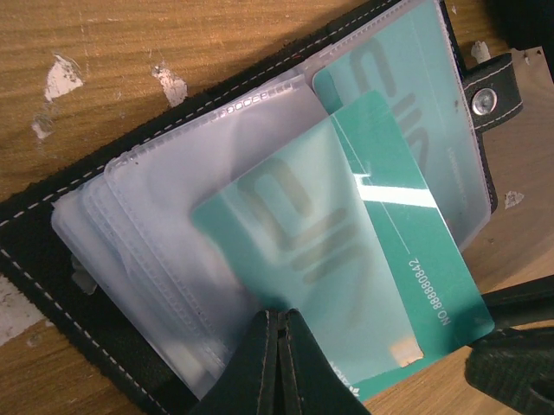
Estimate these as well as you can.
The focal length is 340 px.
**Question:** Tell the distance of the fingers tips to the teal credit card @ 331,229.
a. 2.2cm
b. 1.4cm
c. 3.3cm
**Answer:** c

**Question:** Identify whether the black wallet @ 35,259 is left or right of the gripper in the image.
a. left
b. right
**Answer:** a

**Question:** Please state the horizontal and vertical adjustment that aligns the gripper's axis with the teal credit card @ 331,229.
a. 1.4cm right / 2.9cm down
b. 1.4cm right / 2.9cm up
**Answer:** b

